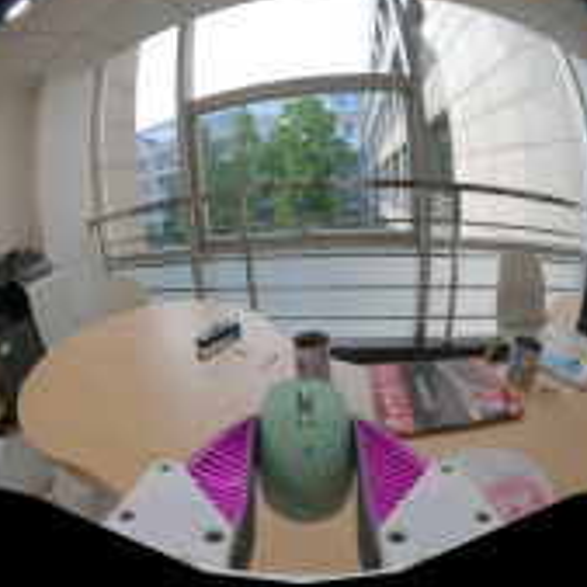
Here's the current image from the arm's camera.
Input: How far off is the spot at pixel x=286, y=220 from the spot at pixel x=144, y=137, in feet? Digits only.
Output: 4.9
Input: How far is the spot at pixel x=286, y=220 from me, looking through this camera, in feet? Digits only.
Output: 6.3
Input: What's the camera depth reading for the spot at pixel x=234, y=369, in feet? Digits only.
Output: 2.1
